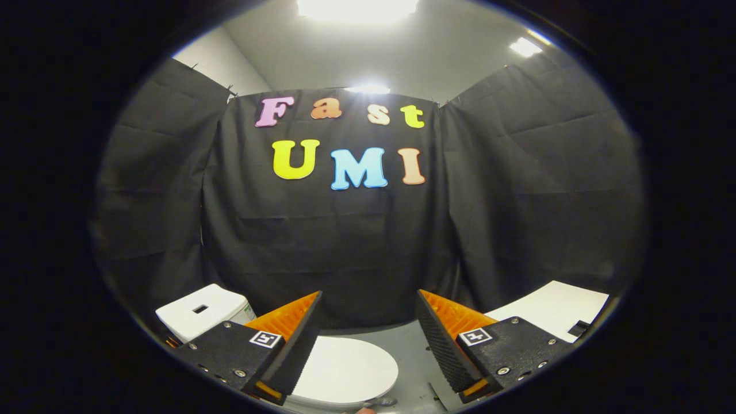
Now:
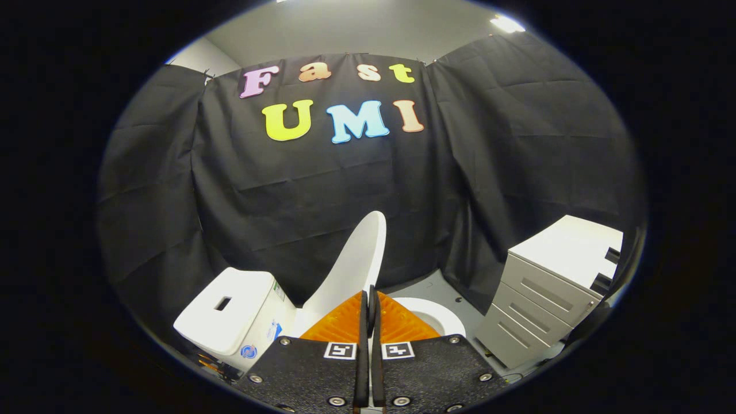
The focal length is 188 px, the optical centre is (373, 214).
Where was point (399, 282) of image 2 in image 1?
[375, 325]
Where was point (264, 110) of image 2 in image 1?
[274, 144]
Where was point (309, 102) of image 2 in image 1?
[316, 143]
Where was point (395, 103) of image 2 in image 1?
[400, 152]
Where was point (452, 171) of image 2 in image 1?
[447, 228]
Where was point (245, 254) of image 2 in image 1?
[236, 274]
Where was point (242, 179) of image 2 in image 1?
[245, 208]
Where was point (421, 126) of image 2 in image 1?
[422, 178]
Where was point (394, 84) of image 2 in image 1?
[402, 129]
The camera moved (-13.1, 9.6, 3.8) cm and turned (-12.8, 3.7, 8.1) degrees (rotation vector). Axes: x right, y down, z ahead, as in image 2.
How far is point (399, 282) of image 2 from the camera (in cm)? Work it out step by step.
Match in image 1: (375, 325)
Lens distortion: too large to triangulate
Estimated depth ≈ 126.4 cm
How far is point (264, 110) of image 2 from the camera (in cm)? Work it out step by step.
Match in image 1: (274, 144)
Lens distortion: too large to triangulate
Estimated depth ≈ 89.1 cm
